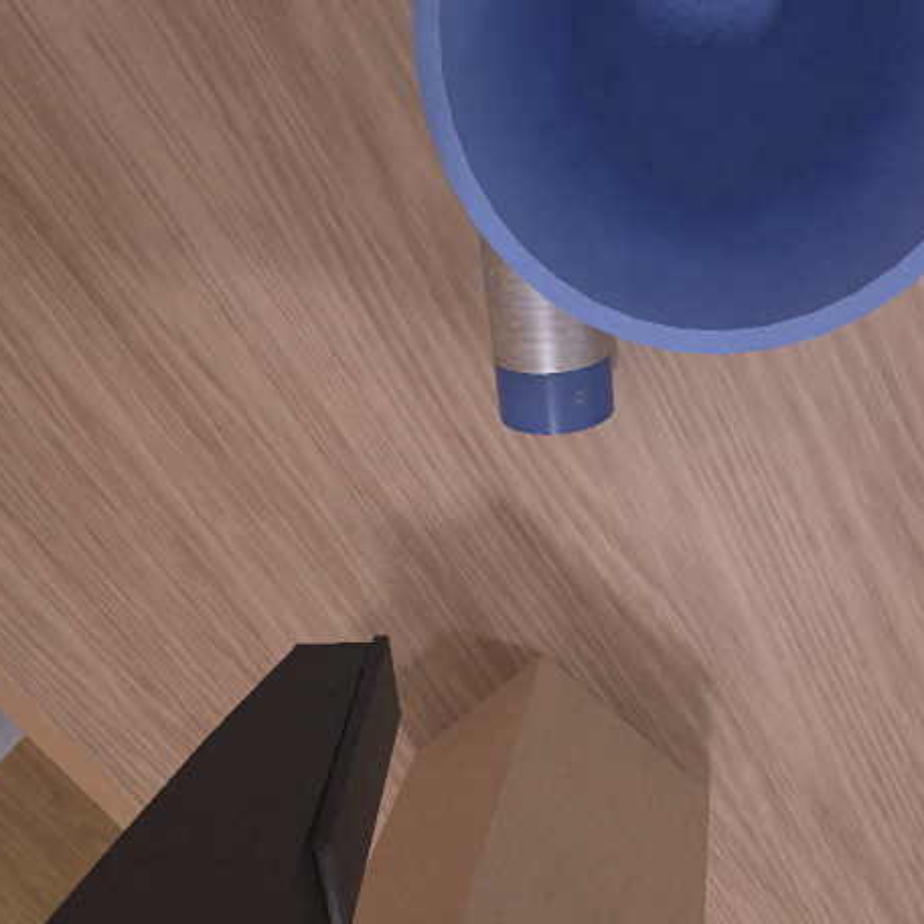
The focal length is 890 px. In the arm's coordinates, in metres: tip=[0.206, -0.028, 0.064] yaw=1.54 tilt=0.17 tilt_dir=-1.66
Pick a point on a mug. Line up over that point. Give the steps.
Mug: at (728, 150)
Where the gripper would land: (713, 311)
Gap right in the image ~ 0.001 m
Gap up in the image ~ 0.034 m
Image right, in the arm's axes = (cos(yaw), sin(yaw)) = (cos(1.54), sin(1.54)) = (0.031, 1.000)
Image up, in the arm's axes = (-sin(yaw), cos(yaw)) = (-1.000, 0.031)
Move = gap right * image right + gap up * image up = 0.001 * (0.031, 1.000) + 0.034 * (-1.000, 0.031) = (-0.034, 0.002) m
New position = tip + move = (0.206, -0.028) + (-0.034, 0.002) = (0.172, -0.026) m
Length of the move = sqrt((-0.034)**2 + 0.002**2) = 0.034 m
Lined up before moving (within 0.02 m)? 0.034 >= 0.02, so no
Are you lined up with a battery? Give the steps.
Battery: at (544, 357)
Where the gripper would land: (713, 311)
Gap right in the image ~ -0.034 m
Gap up in the image ~ -0.003 m
Image right, in the arm's axes = (cos(yaw), sin(yaw)) = (cos(1.54), sin(1.54)) = (0.031, 1.000)
Image up, in the arm's axes = (-sin(yaw), cos(yaw)) = (-1.000, 0.031)
Move = gap right * image right + gap up * image up = -0.034 * (0.031, 1.000) + (-0.003) * (-1.000, 0.031) = (0.002, -0.034) m
New position = tip + move = (0.206, -0.028) + (0.002, -0.034) = (0.208, -0.062) m
Length of the move = sqrt(0.002**2 + (-0.034)**2) = 0.034 m
Lined up (within 0.02 m)? 0.034 >= 0.02, so no
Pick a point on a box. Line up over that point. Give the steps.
Box: at (535, 848)
Where the gripper would land: (713, 311)
Gap right in the image ~ -0.034 m
Gap up in the image ~ -0.109 m
Image right, in the arm's axes = (cos(yaw), sin(yaw)) = (cos(1.54), sin(1.54)) = (0.031, 1.000)
Image up, in the arm's axes = (-sin(yaw), cos(yaw)) = (-1.000, 0.031)
Move = gap right * image right + gap up * image up = -0.034 * (0.031, 1.000) + (-0.109) * (-1.000, 0.031) = (0.108, -0.037) m
New position = tip + move = (0.206, -0.028) + (0.108, -0.037) = (0.314, -0.065) m
Length of the move = sqrt(0.108**2 + (-0.037)**2) = 0.114 m
Lined up before moving (within 0.02 m)? 0.114 >= 0.02, so no
